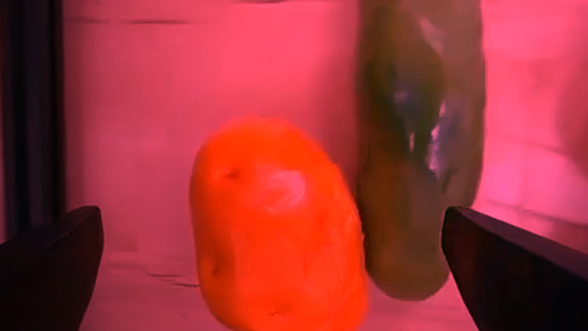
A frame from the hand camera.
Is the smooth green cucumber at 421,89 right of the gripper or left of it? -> Right.
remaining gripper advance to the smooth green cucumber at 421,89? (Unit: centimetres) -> Roughly 5.3 centimetres.
